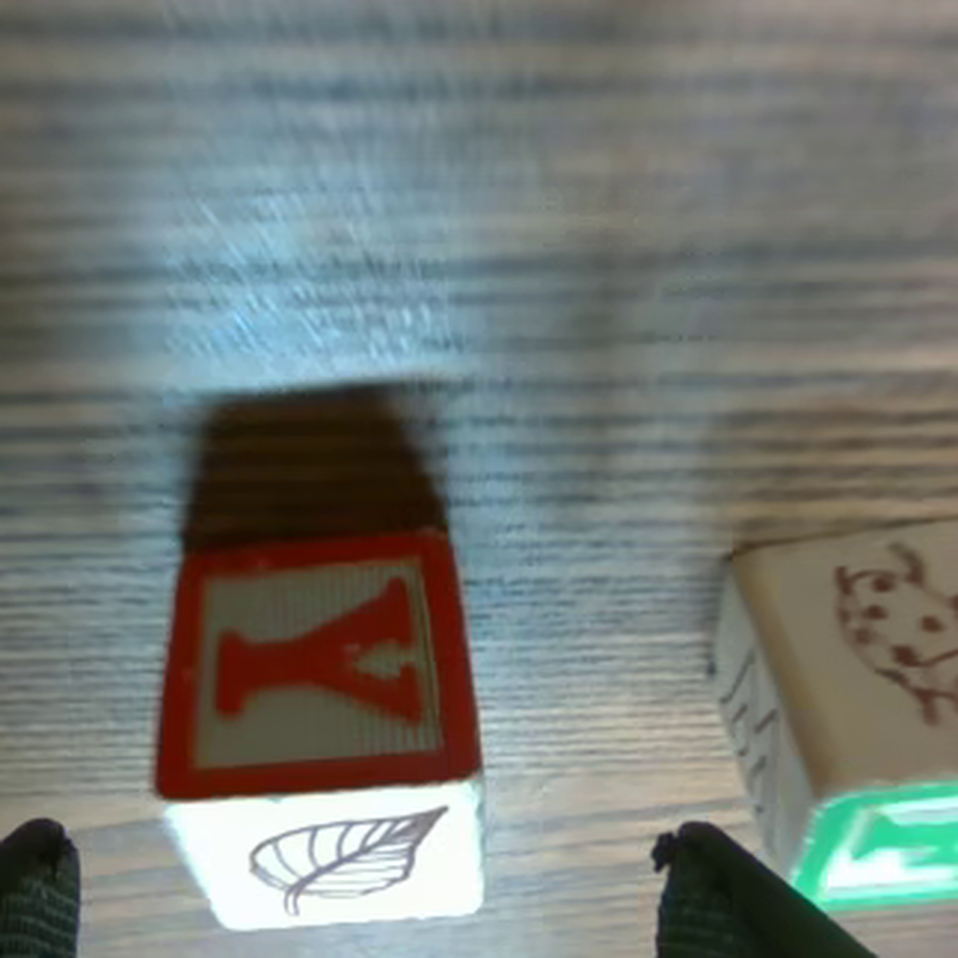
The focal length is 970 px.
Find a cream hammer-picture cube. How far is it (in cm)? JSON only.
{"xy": [315, 754], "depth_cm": 8.5}
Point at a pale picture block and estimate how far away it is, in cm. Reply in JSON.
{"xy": [941, 740], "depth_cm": 8.9}
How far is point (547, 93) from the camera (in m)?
0.07
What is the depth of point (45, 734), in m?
0.13
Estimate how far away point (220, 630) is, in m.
0.10
